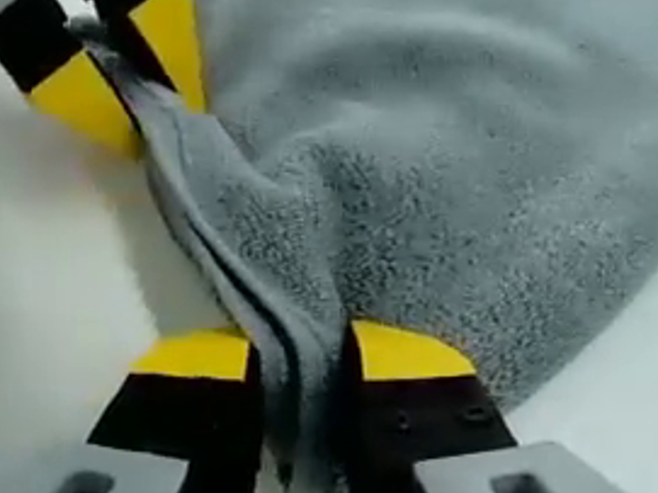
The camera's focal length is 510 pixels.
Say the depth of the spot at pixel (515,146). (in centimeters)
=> about 15.1 cm
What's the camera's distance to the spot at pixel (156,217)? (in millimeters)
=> about 152 mm
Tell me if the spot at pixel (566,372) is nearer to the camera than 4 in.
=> no
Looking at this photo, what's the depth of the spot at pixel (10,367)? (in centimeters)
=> about 12.7 cm
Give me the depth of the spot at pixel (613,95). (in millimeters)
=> about 165 mm
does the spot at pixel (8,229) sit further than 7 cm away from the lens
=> yes
